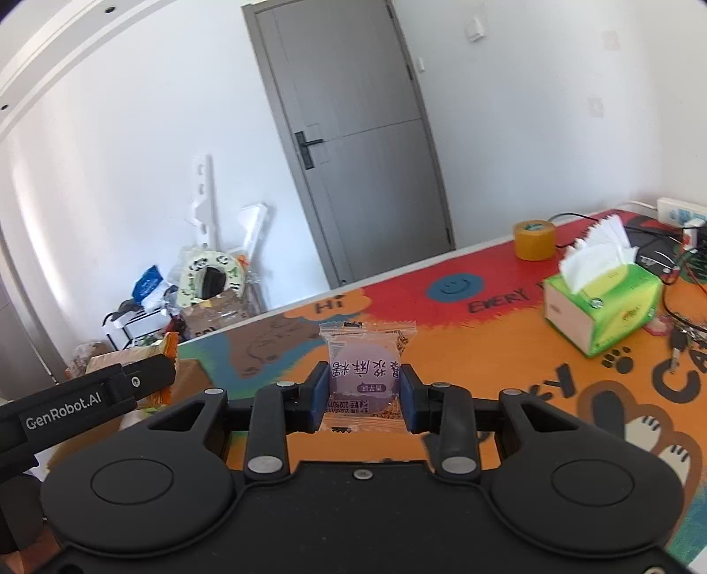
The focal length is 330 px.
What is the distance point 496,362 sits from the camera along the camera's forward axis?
0.344 meters

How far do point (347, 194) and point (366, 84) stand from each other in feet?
2.232

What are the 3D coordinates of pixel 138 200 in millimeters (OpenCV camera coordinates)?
(-1414, -571, 1680)

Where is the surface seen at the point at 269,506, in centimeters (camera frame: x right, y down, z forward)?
(-1.6, 3.6, 4.5)

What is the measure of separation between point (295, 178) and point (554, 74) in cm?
147.5

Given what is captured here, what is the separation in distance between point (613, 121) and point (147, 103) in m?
2.243

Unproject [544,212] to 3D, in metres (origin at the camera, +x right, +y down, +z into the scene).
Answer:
(0.647, -0.280, 1.036)

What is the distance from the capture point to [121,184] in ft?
5.290

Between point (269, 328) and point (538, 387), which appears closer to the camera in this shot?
point (538, 387)

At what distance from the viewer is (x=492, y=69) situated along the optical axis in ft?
3.133

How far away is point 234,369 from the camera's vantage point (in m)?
0.475

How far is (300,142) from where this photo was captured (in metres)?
1.740

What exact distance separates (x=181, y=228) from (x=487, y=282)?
189.1 centimetres

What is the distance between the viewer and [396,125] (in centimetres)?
178.1

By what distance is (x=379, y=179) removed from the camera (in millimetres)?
1899

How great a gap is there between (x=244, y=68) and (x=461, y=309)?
1868mm

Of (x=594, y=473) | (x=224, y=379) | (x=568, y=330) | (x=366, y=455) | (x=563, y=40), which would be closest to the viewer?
(x=594, y=473)

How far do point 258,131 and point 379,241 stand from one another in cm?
99.8

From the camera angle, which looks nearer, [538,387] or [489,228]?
[538,387]

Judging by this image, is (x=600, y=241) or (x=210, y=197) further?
(x=210, y=197)

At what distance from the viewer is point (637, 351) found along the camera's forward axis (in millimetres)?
270

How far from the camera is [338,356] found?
135 mm

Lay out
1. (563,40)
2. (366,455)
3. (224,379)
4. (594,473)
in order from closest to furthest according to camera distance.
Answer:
(594,473), (366,455), (224,379), (563,40)
